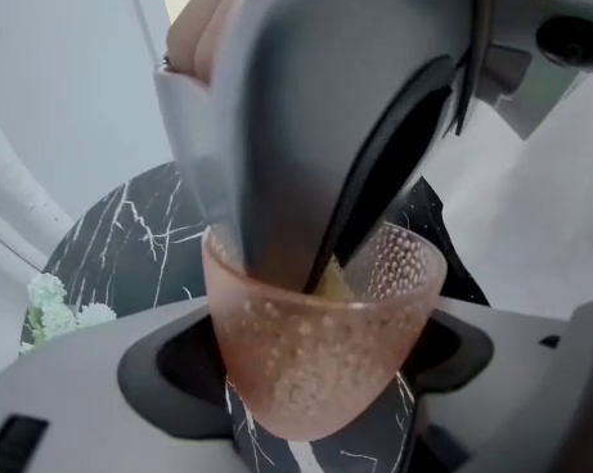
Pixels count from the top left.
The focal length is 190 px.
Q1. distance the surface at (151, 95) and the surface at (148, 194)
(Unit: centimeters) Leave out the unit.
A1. 51.1

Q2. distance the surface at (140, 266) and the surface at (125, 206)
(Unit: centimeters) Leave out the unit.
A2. 17.9

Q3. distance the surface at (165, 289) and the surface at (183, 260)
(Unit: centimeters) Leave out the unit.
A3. 4.7

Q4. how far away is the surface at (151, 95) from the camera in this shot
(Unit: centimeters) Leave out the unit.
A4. 50.5

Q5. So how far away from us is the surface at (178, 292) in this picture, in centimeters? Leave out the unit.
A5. 23.4

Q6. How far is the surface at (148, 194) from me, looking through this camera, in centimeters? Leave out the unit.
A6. 34.2

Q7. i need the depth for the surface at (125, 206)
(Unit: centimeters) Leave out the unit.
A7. 33.3

